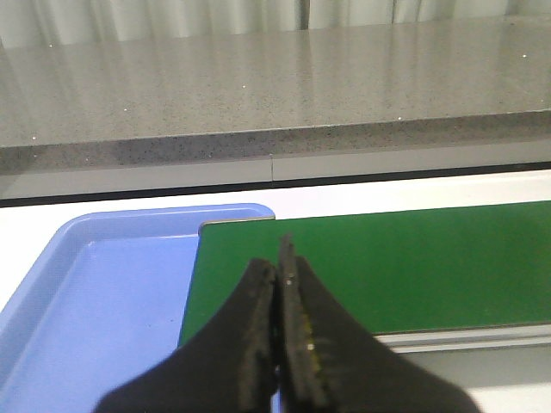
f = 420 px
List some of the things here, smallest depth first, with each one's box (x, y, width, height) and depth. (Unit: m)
1. green board: [181, 201, 370, 142]; 0.361 m
2. blue plastic tray: [0, 204, 274, 209]; 0.441 m

